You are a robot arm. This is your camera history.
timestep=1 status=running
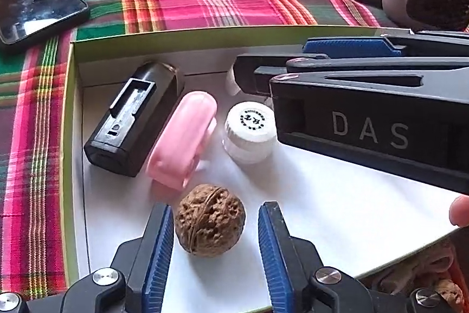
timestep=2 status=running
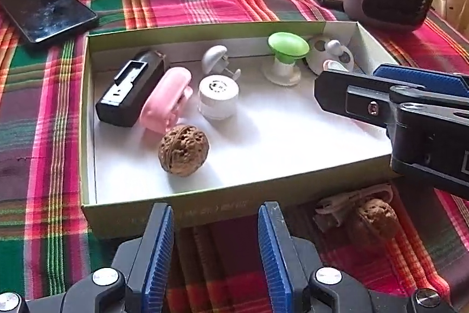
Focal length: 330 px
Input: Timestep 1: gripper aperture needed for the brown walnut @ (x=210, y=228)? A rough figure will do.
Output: Somewhere near 3 centimeters.
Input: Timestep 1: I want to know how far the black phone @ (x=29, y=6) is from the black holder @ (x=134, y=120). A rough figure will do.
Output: Looks like 17 centimeters.
